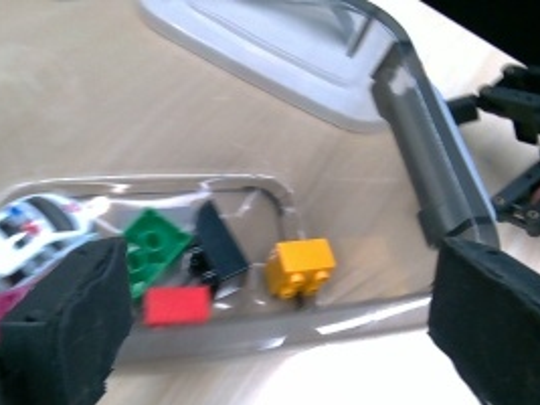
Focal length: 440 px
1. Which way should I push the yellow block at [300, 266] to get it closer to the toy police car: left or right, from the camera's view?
Left.
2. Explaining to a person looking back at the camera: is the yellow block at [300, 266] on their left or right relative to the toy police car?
Left.
